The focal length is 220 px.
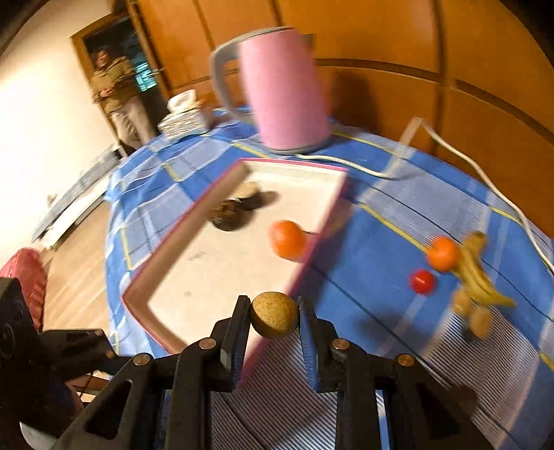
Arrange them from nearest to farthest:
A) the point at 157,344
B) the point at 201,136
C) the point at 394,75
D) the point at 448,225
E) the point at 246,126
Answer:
the point at 157,344
the point at 448,225
the point at 394,75
the point at 246,126
the point at 201,136

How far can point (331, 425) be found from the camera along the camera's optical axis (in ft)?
0.40

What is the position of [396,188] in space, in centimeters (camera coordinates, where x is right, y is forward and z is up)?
(17.7, 28.9, 5.7)

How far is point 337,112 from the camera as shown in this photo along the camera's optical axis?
18.49 inches

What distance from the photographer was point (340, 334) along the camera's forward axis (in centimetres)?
18.1

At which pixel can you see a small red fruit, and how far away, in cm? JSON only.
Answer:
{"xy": [422, 281], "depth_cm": 17.8}

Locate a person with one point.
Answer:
(117, 90)

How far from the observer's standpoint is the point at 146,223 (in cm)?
36.8

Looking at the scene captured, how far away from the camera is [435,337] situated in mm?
152

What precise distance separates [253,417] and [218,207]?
257mm

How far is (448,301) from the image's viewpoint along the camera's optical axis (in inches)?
6.74

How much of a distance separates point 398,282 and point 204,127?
0.69 meters

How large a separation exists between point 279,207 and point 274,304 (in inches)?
8.40

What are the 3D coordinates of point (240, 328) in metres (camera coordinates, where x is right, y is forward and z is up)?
(-0.016, 0.087, -0.044)

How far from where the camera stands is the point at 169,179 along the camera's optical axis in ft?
1.57

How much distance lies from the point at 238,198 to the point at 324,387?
26.8 centimetres

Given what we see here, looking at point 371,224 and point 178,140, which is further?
point 178,140

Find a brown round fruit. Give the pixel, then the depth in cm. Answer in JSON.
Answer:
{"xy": [275, 315], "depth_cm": 9.9}

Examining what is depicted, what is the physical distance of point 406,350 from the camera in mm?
154

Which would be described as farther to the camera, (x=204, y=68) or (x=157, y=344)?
(x=204, y=68)
